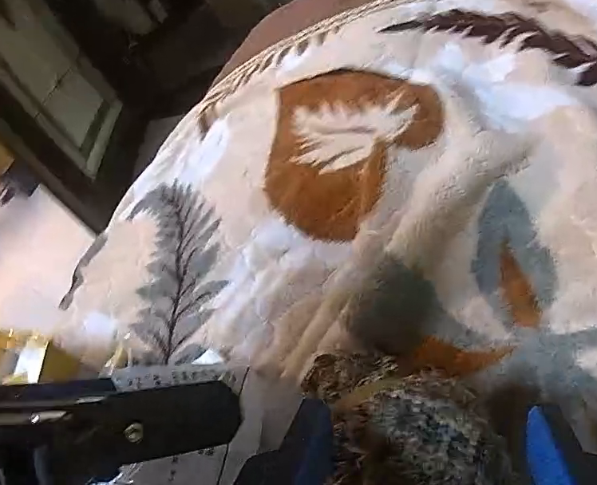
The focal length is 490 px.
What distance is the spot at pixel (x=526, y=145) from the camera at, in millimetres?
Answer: Depth: 198 mm.
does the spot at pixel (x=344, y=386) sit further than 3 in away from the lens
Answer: yes
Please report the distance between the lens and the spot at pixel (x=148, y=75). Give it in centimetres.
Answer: Close to 198 cm.
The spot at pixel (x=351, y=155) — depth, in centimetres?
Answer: Around 24 cm.
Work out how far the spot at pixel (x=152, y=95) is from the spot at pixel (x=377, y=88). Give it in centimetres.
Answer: The distance is about 189 cm.
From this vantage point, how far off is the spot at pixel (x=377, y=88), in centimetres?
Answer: Looks like 28 cm.
